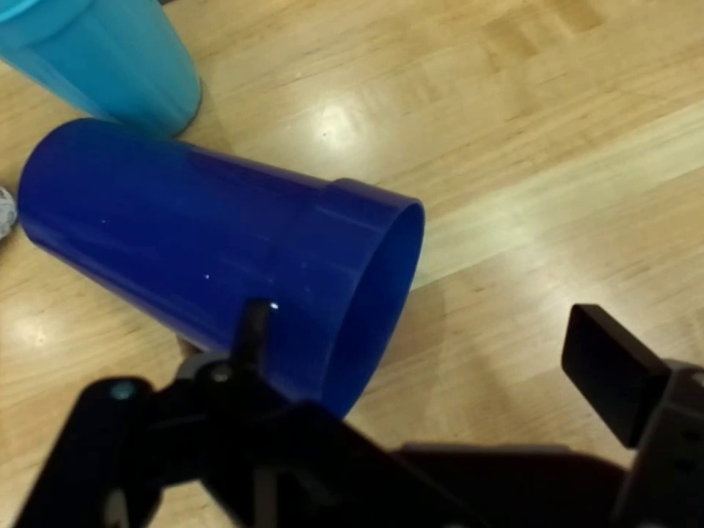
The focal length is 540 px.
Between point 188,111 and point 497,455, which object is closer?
point 497,455

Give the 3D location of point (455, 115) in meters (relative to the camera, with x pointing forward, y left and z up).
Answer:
(0.261, -0.049, 0.071)

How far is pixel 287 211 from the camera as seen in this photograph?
17.0 centimetres

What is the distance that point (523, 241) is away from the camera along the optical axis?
0.795ft

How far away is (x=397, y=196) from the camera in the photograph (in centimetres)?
17.8

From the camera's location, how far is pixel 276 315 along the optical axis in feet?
0.52

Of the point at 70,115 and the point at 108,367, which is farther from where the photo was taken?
the point at 70,115

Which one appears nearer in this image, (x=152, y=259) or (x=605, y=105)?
(x=152, y=259)

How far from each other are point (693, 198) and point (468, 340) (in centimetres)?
11.2

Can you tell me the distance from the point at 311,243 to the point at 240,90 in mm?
156

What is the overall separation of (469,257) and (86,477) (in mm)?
192

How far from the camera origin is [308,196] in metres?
0.17

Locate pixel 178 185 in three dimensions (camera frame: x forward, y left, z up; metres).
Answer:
(0.185, 0.061, 0.028)

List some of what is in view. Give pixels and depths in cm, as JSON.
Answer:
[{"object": "light-blue cup", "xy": [132, 66], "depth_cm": 21.3}, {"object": "dark blue cup", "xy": [190, 235], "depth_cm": 17.6}]

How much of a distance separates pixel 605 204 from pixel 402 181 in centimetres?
8.9

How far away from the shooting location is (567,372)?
163 millimetres

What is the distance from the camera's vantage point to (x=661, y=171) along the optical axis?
24.0 cm

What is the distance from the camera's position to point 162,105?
24.5 cm
